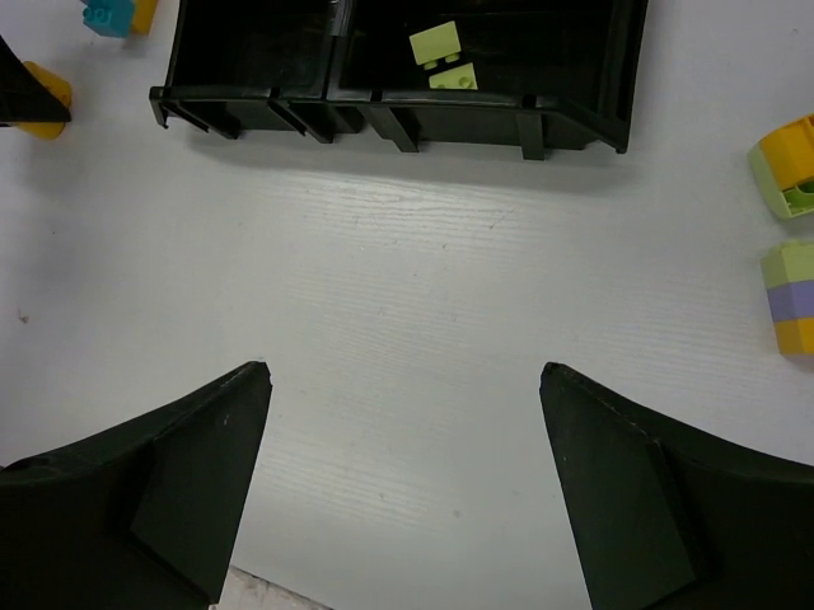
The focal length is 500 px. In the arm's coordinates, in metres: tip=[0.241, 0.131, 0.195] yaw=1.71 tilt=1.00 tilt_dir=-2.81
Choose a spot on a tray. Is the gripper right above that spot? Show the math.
Tray: pixel (396, 115)
Where the gripper would land: (494, 365)
Offset right in the image ≈ -0.047 m
Offset up in the image ≈ 0.153 m
Image right, in the arm's axes = (cos(yaw), sin(yaw)) = (cos(1.71), sin(1.71)) = (-0.139, 0.990)
Image up, in the arm's axes = (-sin(yaw), cos(yaw)) = (-0.990, -0.139)
Move = offset right × image right + offset up × image up = -0.047 × (-0.139, 0.990) + 0.153 × (-0.990, -0.139) = (-0.145, -0.068) m
Goal = tip + move = (0.241, 0.131) + (-0.145, -0.068) = (0.096, 0.063) m
Distance to move = √((-0.145)² + (-0.068)²) = 0.160 m
Lined up (within 0.02 m)? 0.160 ≥ 0.02, so no
